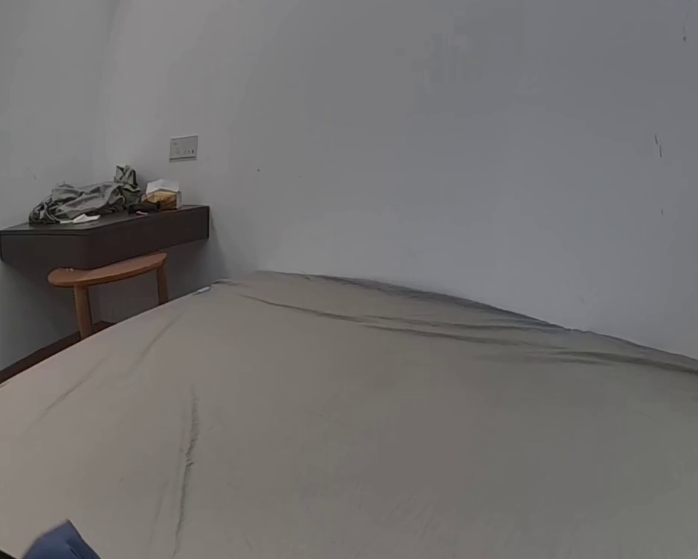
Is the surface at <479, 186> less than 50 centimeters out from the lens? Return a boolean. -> false
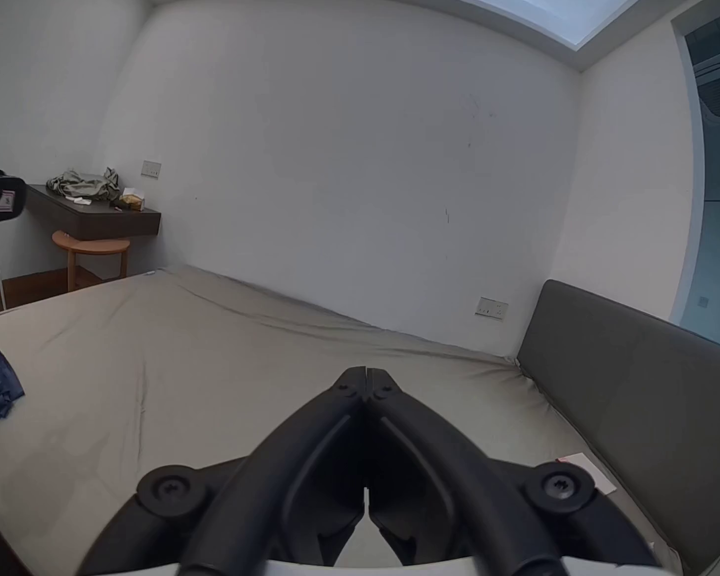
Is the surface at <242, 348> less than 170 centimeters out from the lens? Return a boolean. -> true
